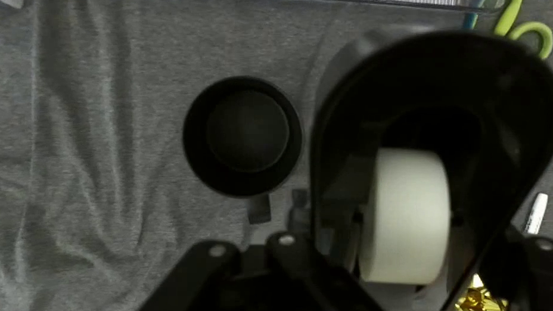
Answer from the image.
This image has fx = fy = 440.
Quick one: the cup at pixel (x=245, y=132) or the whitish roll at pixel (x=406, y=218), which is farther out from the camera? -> cup
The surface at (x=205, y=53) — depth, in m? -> 0.391
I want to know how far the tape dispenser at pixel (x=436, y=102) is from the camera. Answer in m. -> 0.102
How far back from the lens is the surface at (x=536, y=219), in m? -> 0.407
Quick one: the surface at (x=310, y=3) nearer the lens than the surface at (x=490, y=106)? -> no
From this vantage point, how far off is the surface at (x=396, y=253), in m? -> 0.117
